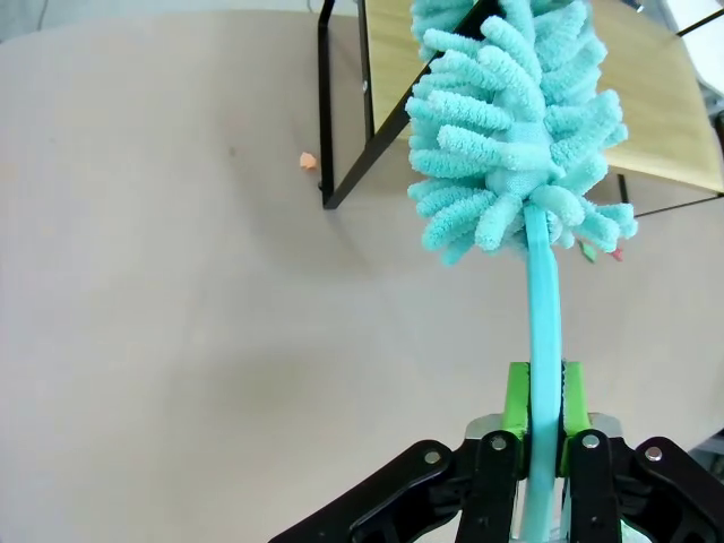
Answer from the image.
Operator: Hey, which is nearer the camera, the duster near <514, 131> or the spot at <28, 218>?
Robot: the duster near <514, 131>
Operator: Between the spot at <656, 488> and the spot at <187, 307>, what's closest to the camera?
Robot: the spot at <656, 488>
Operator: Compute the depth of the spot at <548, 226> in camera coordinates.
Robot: 13.1 centimeters
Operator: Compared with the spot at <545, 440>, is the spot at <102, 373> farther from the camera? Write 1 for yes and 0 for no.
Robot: 1
